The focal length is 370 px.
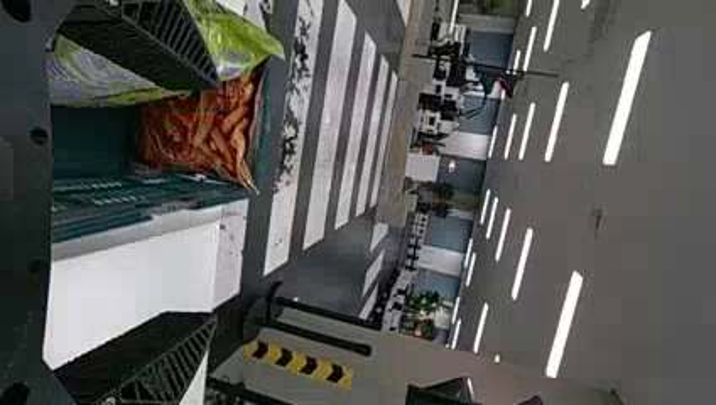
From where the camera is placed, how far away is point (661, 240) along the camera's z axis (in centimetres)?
260.2

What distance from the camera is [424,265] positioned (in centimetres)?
1536.3

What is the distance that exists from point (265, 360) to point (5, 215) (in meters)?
2.768

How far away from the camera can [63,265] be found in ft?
1.378

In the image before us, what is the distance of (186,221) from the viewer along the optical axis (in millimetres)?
581

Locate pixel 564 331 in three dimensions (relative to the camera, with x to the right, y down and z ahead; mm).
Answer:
(2205, 1400, 3879)

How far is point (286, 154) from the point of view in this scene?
267.0 centimetres

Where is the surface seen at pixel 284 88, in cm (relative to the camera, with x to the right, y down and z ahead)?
(-49.0, -74.8, 243.5)

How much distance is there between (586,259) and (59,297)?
4.312 m

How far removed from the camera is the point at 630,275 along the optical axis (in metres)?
2.892

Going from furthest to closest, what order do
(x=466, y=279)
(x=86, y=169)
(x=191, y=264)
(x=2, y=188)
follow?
(x=466, y=279) > (x=191, y=264) > (x=86, y=169) > (x=2, y=188)

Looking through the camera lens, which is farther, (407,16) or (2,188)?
(407,16)

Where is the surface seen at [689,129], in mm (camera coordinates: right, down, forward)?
(2322, -503, 2542)

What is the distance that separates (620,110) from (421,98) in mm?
5691

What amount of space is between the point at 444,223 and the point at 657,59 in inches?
476.31

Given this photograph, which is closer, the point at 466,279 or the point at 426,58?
the point at 426,58

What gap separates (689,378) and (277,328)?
2.501 m

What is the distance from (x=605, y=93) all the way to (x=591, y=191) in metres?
1.212

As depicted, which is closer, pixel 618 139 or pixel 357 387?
pixel 357 387

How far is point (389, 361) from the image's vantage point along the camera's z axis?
273.1cm

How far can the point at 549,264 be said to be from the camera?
4880 millimetres

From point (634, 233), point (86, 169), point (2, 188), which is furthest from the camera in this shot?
point (634, 233)

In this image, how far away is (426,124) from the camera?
8.926 metres
